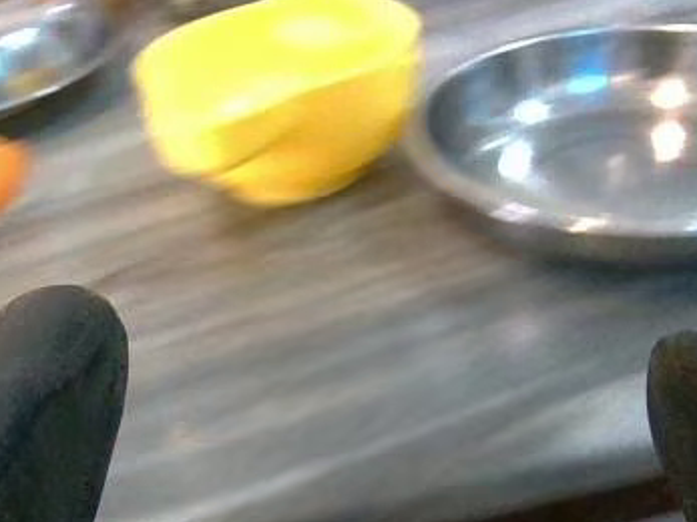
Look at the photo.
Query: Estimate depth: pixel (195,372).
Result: 0.255 m
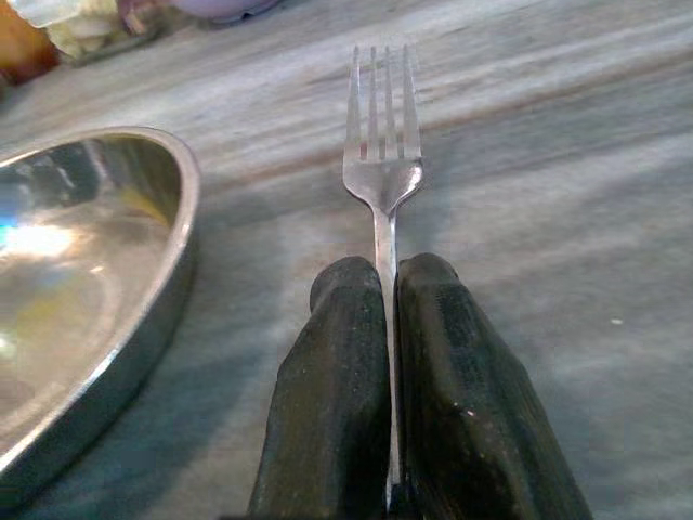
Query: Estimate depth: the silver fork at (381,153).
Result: 0.143 m
